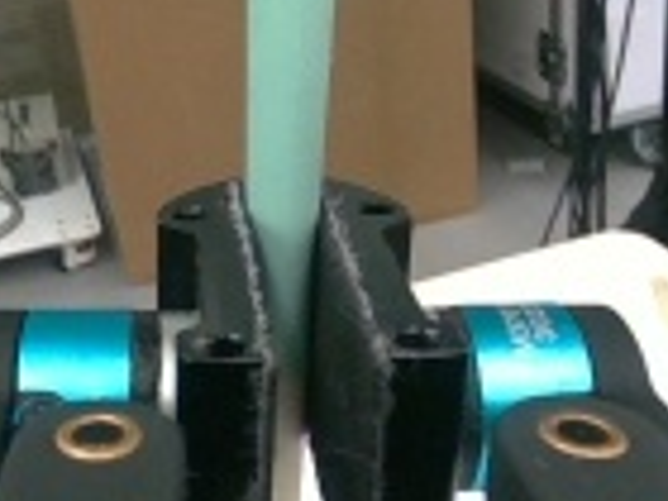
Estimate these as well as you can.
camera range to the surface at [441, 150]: 85.4 inches
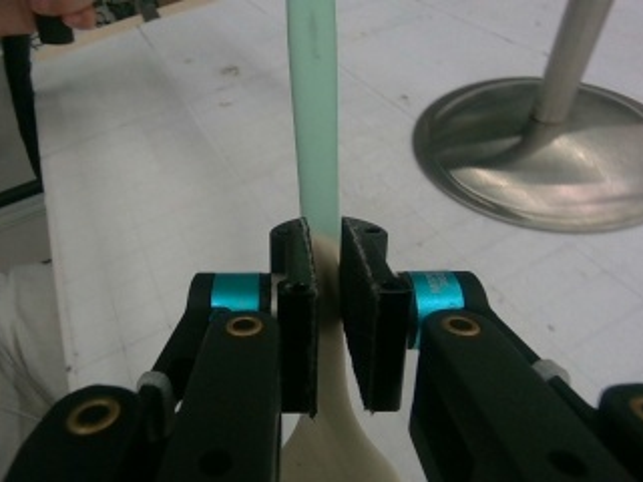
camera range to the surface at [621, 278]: 8.2 inches
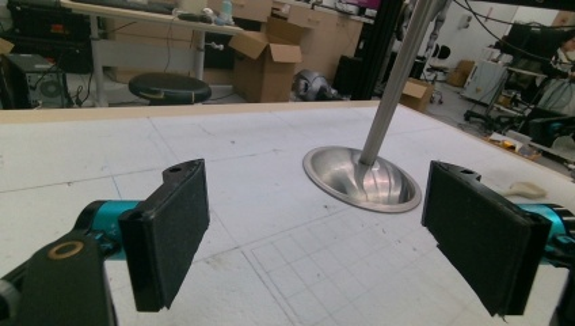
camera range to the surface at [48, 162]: 10.5 inches
